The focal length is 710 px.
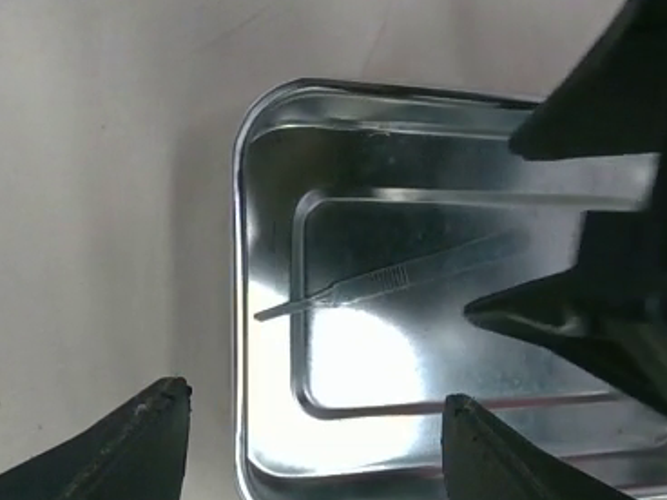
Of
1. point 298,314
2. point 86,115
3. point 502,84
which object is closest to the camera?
point 86,115

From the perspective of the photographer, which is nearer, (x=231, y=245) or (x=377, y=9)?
(x=231, y=245)

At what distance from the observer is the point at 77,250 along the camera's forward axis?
260 mm

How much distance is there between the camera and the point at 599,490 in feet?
0.299

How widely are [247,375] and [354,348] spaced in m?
0.046

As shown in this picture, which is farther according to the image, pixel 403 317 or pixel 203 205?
pixel 403 317

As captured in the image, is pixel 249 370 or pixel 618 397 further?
pixel 618 397

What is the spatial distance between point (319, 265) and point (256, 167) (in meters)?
0.046

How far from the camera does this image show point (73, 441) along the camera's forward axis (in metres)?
0.105

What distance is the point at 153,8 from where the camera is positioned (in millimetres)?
271

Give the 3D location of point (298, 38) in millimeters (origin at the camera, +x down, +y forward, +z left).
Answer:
(-83, 288, 14)

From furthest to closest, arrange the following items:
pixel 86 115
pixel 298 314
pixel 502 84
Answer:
1. pixel 502 84
2. pixel 298 314
3. pixel 86 115

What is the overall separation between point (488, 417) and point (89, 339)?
0.598ft

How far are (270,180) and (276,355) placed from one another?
0.070m

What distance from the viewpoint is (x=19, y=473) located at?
0.090 meters

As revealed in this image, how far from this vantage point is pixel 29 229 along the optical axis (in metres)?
0.256

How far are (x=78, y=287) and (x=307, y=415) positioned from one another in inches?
4.04

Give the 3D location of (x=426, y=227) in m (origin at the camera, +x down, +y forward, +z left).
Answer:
(-0.009, 0.303, -0.039)

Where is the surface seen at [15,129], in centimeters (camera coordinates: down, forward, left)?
(-4.3, 25.5, 11.5)

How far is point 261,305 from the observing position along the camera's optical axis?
28.0 centimetres

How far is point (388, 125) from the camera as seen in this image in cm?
29.8

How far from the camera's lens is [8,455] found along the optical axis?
0.822 feet

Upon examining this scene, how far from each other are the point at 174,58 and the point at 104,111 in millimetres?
33
